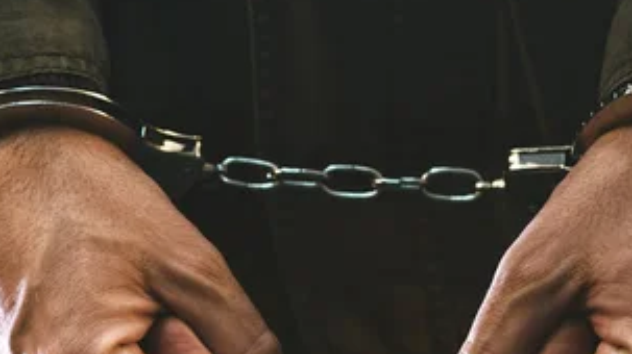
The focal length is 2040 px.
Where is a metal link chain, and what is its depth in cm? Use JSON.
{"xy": [355, 180], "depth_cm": 85.5}
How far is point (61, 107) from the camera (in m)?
0.786
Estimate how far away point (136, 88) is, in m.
0.892
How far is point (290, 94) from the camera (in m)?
0.880
